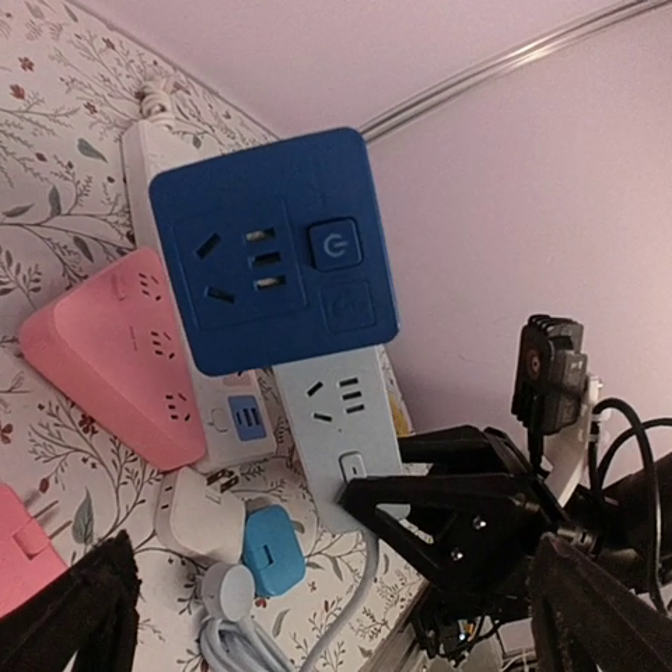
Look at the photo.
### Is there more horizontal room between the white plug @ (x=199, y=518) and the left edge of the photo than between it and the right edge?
no

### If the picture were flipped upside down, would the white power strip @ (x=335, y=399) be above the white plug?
no

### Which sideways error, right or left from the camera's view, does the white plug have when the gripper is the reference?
left

